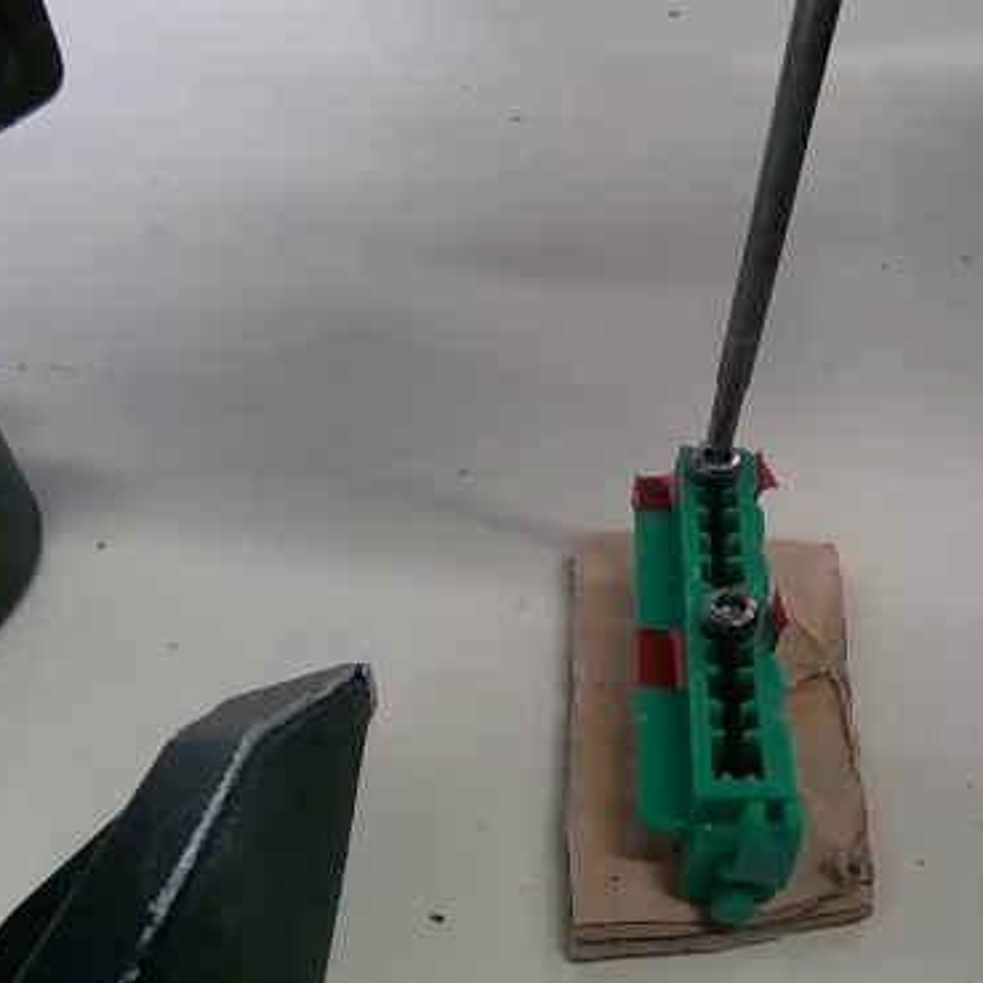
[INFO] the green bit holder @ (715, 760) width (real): 1.4 centimetres
